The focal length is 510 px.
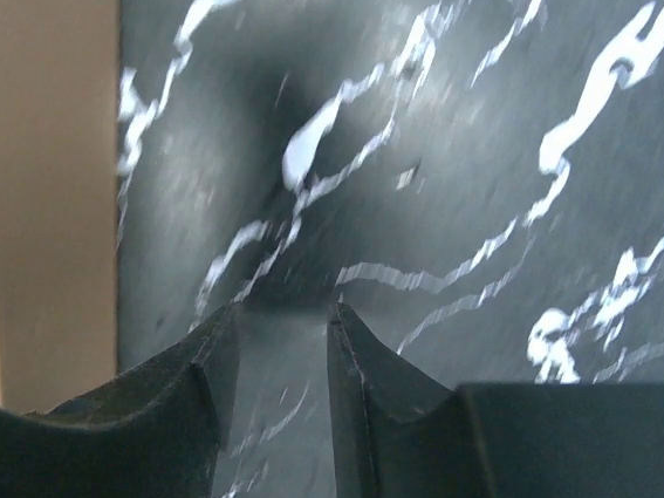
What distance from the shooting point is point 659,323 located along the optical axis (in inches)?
6.71

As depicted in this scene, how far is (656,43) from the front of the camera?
139mm

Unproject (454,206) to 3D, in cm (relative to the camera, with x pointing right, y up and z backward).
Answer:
(3.6, 1.3, -15.3)

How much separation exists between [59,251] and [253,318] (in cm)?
6.1

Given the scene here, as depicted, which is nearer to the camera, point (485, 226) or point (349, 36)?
point (349, 36)

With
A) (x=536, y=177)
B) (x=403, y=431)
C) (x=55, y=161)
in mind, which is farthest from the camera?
(x=536, y=177)

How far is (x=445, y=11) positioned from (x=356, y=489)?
0.116 meters

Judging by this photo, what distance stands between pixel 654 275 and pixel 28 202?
0.604ft

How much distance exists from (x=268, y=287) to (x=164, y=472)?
0.300ft

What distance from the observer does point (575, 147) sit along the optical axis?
148mm

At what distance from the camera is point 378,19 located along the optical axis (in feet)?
0.437

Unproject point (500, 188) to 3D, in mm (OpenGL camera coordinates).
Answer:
(49, 18, -151)

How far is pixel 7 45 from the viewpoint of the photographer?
0.113 metres

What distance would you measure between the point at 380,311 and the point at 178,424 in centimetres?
9.5

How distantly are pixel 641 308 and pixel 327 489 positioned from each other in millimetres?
127

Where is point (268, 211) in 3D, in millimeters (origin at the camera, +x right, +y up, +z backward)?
(-19, 11, -151)

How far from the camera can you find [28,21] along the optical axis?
11.5 cm

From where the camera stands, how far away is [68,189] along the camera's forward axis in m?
0.134

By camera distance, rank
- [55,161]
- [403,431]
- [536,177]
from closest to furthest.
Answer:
[403,431] < [55,161] < [536,177]

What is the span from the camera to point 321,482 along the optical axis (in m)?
0.191

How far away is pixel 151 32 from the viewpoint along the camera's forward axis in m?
0.132

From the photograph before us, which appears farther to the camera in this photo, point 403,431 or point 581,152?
point 581,152

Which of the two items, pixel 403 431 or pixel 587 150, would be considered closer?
pixel 403 431
